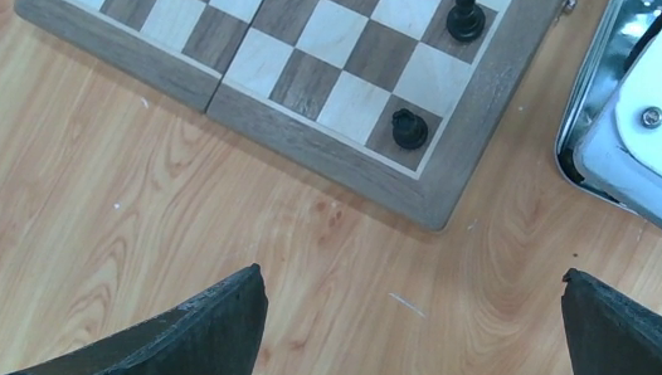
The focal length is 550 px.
Q1. In this picture, how far from the camera is the spot at (x=339, y=224)?
a: 30.7 cm b: 20.6 cm c: 68.1 cm d: 45.8 cm
A1. a

Q2. Is the spot at (x=281, y=208) nearer to the point the photo was taken from than the spot at (x=443, y=164)?
a: Yes b: No
A2. b

Q3. More than 10 cm between the camera and the spot at (x=393, y=210)?
a: No b: Yes
A3. b

Q4. In this photo, does the spot at (x=212, y=222) lie less than 20 cm from the point the shot was taken from?
a: No b: Yes
A4. a

Q5. dist the spot at (x=392, y=141) to the spot at (x=339, y=224)?
a: 5.9 cm b: 3.0 cm c: 1.5 cm d: 11.6 cm
A5. a

Q6. Check whether the distance from the camera to the spot at (x=125, y=19) exceeds 10 cm.
a: Yes b: No
A6. a

Q7. Q: distance between the spot at (x=281, y=208) and the spot at (x=212, y=222)?
a: 2.0 cm b: 9.2 cm c: 0.9 cm d: 4.3 cm
A7. d

Q8. What's the straight distance from the spot at (x=443, y=164) over to the spot at (x=125, y=19)?
a: 20.0 cm b: 11.5 cm c: 6.6 cm
A8. a

